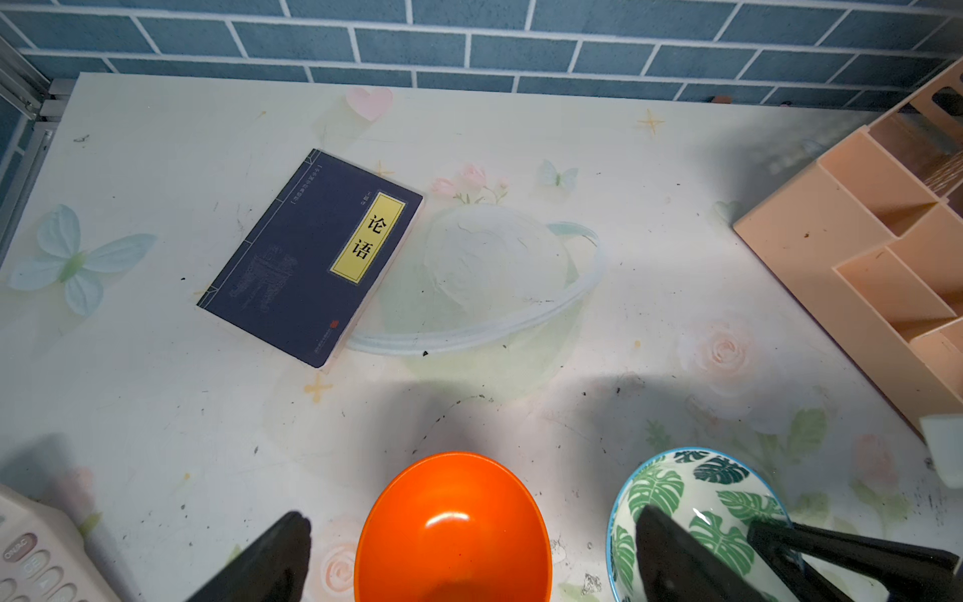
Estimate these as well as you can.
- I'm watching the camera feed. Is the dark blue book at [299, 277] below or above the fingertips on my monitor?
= Above.
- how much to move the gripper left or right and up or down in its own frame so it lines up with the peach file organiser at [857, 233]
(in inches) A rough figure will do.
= right 12, then up 1
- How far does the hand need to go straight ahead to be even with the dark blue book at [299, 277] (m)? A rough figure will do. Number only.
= 0.22
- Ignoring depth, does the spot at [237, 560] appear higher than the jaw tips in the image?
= No.
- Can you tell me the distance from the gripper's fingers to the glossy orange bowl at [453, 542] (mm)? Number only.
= 184
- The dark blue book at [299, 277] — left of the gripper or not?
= Yes.
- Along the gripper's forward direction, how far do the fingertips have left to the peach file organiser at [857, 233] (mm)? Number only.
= 213
